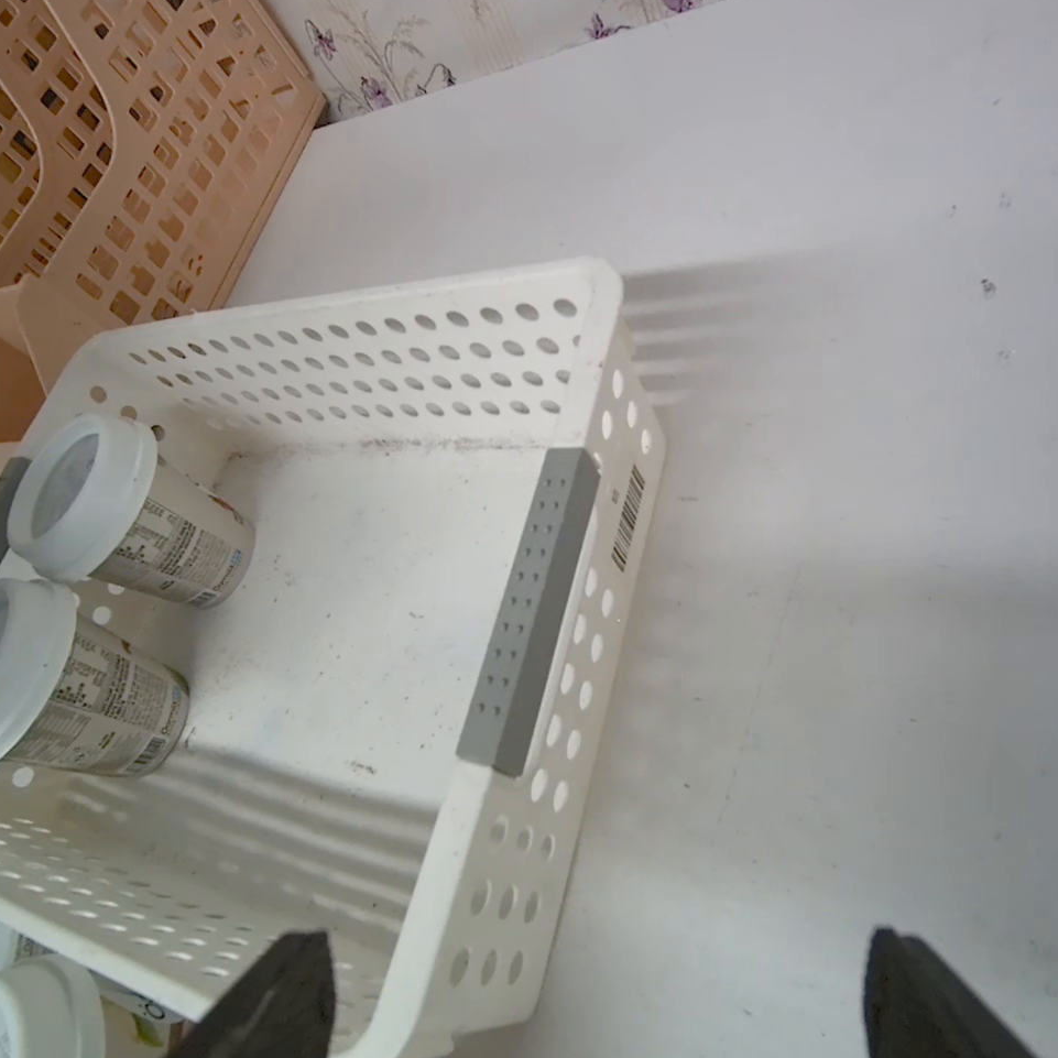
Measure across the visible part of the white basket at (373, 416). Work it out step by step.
Physical size ≈ 22.0 cm
Edge pixels: (135, 989), (500, 272)
Apparent size = √((500 − 135)² + (989 − 272)²) = 805 px
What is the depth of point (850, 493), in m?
0.252
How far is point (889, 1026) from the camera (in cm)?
8.8
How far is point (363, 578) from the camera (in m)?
0.329
